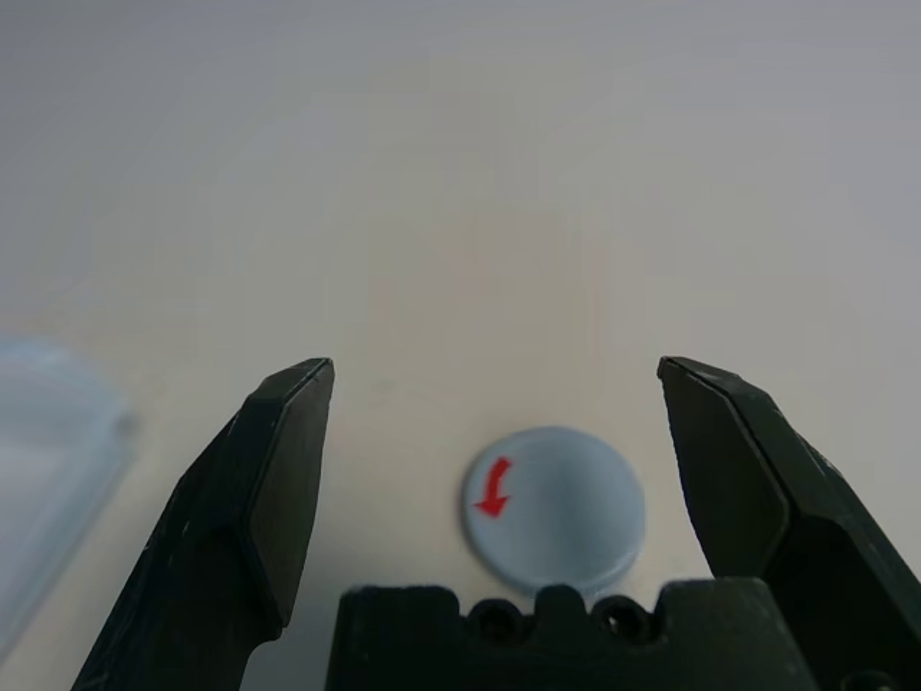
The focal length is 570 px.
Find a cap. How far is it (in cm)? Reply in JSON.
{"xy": [554, 508], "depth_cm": 15.1}
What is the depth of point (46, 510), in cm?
17.1
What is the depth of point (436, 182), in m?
0.270
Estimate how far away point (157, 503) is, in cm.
16.7
